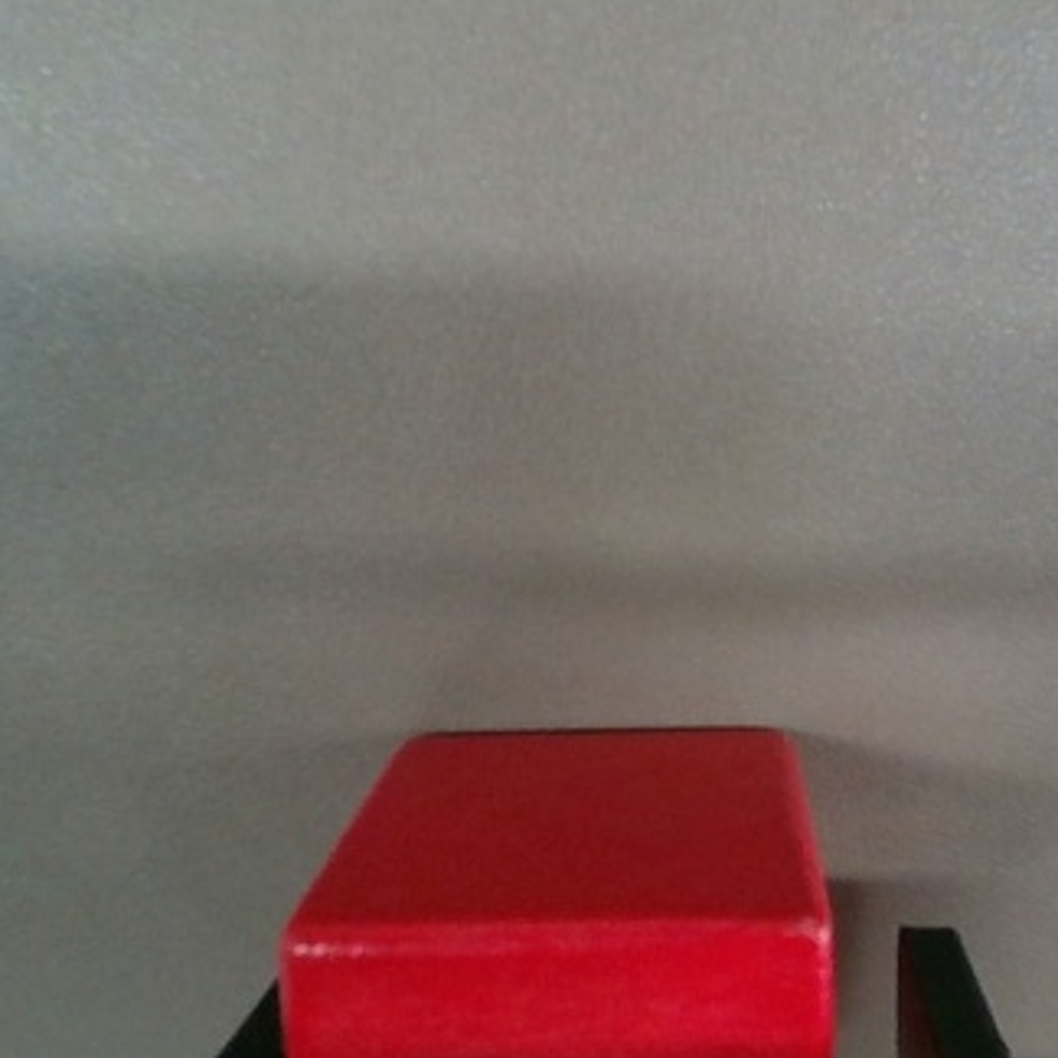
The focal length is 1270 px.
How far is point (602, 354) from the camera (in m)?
0.149
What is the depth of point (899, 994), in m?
0.153
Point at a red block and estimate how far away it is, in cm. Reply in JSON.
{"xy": [563, 997], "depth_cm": 10.9}
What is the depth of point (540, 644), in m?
0.155
